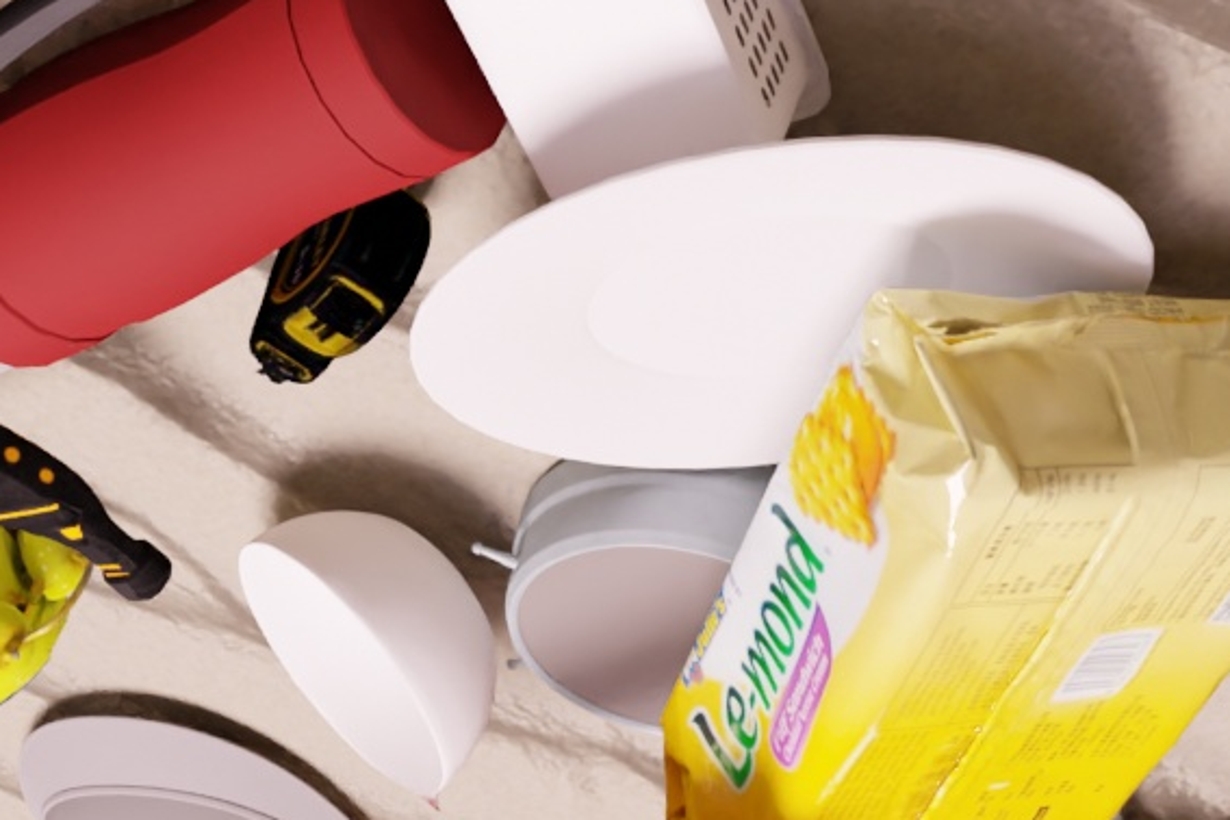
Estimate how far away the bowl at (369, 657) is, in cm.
74.0
